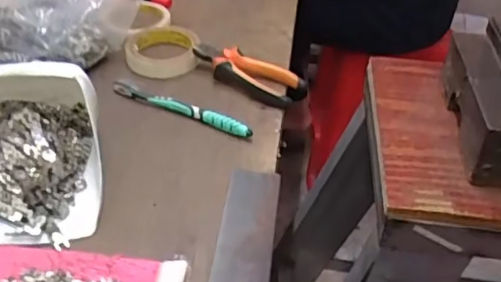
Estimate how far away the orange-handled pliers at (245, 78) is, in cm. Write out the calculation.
Edge pixels: (192, 48), (306, 97)
Physical span across the view: about 15.3 cm
Span in pixels = sqrt((306 - 192)^2 + (97 - 48)^2) = 124 px
Focal length: about 550 px
Depth = focal length * physical span / span in pixels = 550 * 15.3 / 124 = 67.9 cm
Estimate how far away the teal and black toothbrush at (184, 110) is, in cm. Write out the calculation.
Edge pixels: (113, 83), (253, 134)
Physical span across the view: about 17.1 cm
Span in pixels = sqrt((253 - 113)^2 + (134 - 83)^2) = 149 px
Depth = focal length * physical span / span in pixels = 550 * 17.1 / 149 = 63.1 cm
